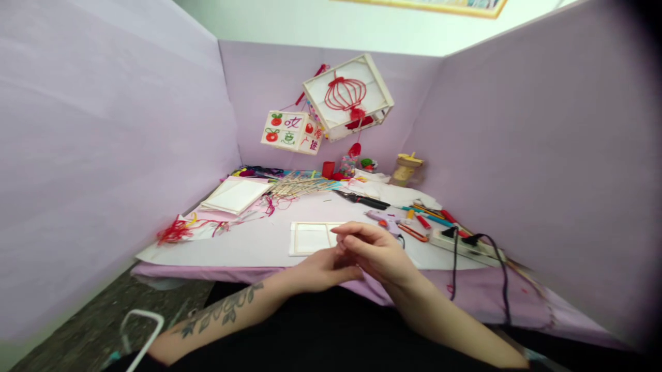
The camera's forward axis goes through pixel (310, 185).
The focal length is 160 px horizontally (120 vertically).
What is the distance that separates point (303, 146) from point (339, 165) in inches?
11.31

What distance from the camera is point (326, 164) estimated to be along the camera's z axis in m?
0.73

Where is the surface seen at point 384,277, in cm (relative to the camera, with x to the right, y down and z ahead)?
(9.5, 15.6, 20.8)

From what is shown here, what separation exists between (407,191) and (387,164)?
260 millimetres

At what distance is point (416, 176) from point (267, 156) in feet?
2.19

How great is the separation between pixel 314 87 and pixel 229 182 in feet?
1.62

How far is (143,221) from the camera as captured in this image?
1.118 feet

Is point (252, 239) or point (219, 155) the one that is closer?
point (252, 239)

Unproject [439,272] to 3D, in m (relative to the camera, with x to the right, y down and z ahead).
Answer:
(0.276, 0.246, 0.347)

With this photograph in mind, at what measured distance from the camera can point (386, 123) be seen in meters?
0.73

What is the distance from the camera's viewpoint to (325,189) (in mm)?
654

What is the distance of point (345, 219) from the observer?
1.572 feet

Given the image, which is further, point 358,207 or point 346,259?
point 358,207

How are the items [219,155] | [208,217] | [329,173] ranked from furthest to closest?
[329,173]
[219,155]
[208,217]

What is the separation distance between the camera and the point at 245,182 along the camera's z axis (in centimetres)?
60.3

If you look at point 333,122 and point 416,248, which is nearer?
point 416,248

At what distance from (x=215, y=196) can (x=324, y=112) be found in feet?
1.54

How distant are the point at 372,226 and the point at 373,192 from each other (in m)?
0.44

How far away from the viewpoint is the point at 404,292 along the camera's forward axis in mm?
208

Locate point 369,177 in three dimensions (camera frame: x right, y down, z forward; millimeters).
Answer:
(269, -50, 737)

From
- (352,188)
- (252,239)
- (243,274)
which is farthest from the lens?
(352,188)

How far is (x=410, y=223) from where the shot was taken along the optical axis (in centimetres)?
47.2

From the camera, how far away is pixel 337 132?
0.64 meters
